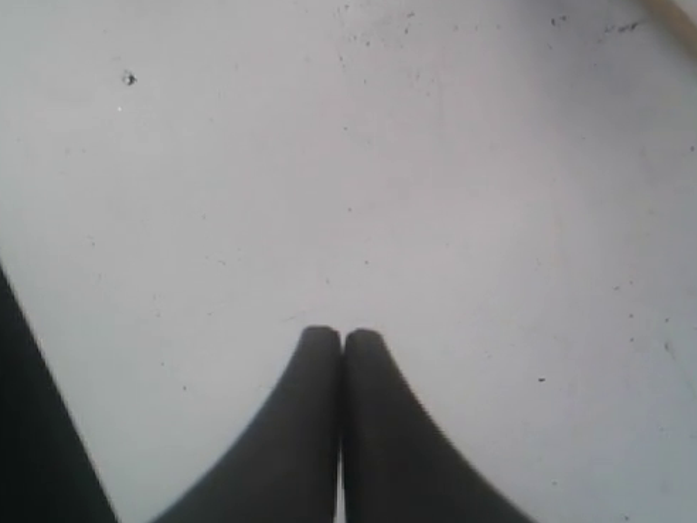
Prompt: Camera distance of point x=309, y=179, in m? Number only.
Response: 0.271

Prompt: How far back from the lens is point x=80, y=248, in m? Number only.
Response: 0.278

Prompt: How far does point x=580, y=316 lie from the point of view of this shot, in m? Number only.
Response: 0.258

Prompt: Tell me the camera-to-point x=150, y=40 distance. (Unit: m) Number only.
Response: 0.284

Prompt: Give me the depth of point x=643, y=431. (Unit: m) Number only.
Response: 0.251

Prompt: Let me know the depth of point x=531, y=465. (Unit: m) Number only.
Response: 0.254

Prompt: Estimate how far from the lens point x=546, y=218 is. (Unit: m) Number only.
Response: 0.263

